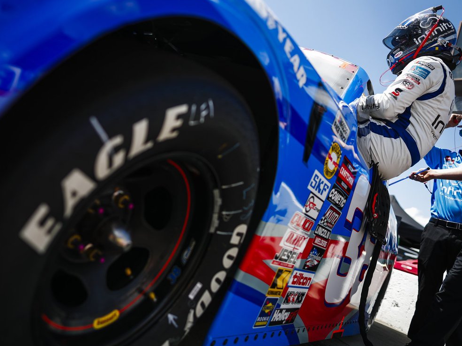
The distance from the camera to the driver comes out to 210 cm.
The distance from the driver seen at (410,94) to the spot at (224,128) is 141 cm.
Depth-wise, of the spot at (101,99) and the spot at (202,114), the nearer is the spot at (101,99).
